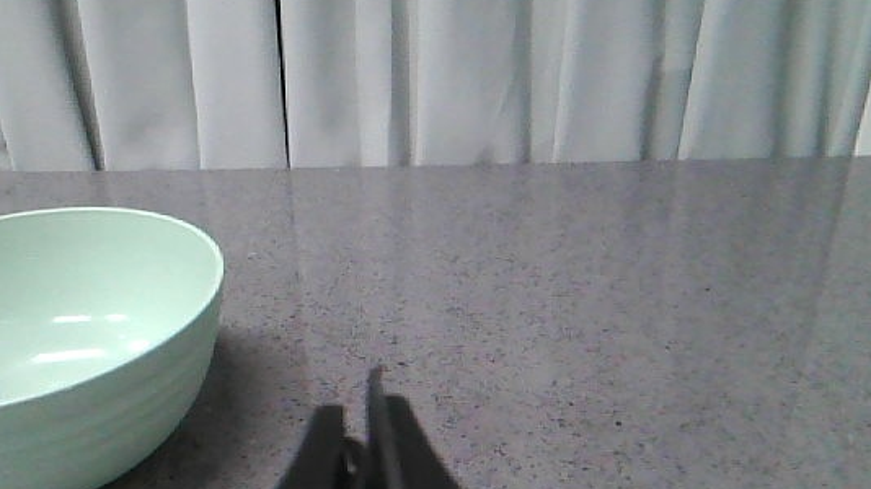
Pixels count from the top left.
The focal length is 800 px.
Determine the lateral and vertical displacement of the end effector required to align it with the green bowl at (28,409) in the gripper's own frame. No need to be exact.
left by 0.12m, down by 0.10m

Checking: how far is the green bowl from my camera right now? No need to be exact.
about 0.31m

